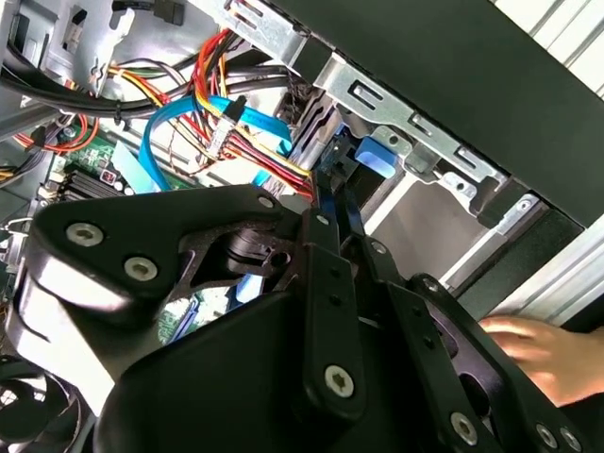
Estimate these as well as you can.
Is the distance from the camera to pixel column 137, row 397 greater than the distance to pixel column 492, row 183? no
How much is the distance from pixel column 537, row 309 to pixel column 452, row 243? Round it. 27 centimetres
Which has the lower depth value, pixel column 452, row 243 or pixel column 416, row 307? pixel column 416, row 307
